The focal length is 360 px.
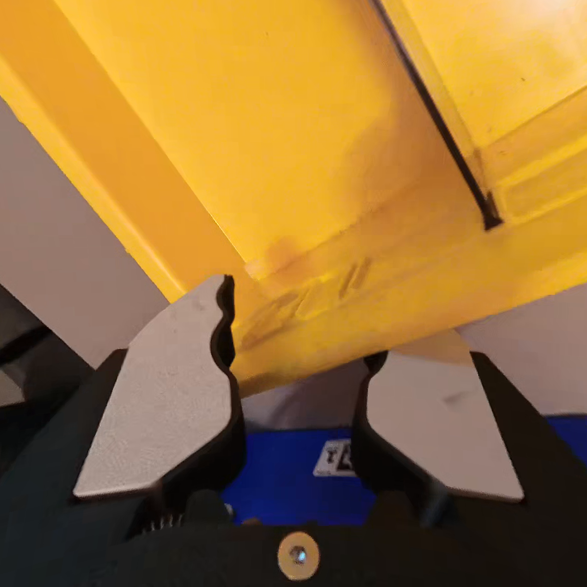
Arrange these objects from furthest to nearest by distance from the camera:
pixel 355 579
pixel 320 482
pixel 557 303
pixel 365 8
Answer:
pixel 320 482 → pixel 557 303 → pixel 365 8 → pixel 355 579

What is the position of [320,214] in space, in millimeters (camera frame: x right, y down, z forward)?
(15, -40, 189)

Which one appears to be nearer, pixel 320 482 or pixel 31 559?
pixel 31 559

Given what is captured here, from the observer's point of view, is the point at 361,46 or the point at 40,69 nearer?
the point at 361,46

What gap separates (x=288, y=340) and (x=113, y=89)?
170 millimetres

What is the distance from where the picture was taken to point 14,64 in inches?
6.39

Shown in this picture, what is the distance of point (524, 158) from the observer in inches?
4.37

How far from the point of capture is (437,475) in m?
0.062

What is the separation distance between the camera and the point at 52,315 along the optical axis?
0.335 meters

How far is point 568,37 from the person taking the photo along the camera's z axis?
12.6 cm

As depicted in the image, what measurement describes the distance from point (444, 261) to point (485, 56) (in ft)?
0.315

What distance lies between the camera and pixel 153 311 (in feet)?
0.916

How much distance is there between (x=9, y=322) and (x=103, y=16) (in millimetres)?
2230

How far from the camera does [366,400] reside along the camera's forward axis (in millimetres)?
77

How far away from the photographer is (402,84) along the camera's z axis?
15.1 centimetres

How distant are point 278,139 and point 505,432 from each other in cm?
15.6

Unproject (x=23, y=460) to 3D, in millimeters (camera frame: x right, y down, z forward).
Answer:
(-48, 30, 66)

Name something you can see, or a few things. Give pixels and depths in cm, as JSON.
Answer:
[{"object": "yellow bin", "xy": [240, 55], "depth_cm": 16.7}]
